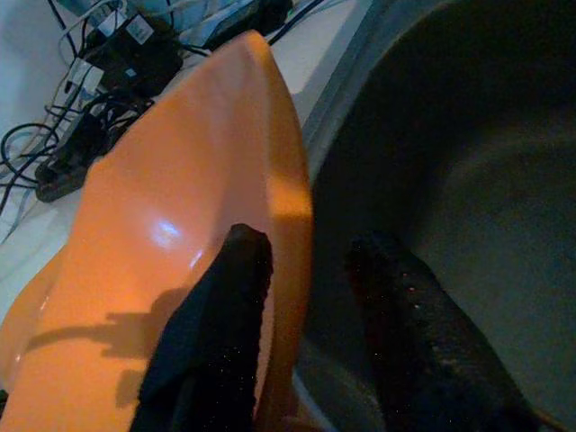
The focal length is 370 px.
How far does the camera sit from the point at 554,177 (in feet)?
1.084

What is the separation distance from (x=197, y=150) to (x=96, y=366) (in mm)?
124

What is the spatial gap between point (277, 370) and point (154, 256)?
155mm

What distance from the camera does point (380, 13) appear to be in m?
0.346

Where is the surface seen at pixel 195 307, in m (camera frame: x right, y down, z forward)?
(-0.017, 0.018, 0.067)

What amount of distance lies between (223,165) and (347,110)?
0.150 m

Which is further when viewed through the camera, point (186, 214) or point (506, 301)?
point (506, 301)

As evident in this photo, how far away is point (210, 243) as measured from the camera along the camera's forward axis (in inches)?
8.04

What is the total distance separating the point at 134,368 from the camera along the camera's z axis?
0.183 meters

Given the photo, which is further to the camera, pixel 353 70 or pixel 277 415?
pixel 353 70

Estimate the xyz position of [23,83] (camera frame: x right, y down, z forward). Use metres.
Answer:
(-0.492, -0.239, 0.669)

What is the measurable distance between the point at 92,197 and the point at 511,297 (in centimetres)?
32.9

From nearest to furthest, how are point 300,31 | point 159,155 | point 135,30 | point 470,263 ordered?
point 159,155 → point 470,263 → point 300,31 → point 135,30

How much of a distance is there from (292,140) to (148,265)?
143 millimetres

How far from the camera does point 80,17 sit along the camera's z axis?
644mm

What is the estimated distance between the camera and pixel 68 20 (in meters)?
0.692

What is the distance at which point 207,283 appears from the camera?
72 millimetres

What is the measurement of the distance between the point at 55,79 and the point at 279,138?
775 millimetres

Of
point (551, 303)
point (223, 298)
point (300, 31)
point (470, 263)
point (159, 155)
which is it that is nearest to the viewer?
point (223, 298)

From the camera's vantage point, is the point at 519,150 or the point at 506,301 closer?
the point at 506,301

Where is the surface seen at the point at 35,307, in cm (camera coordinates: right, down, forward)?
(-14.0, 5.3, 19.9)

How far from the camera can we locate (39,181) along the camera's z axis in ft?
2.035

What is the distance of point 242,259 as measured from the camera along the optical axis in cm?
7.8
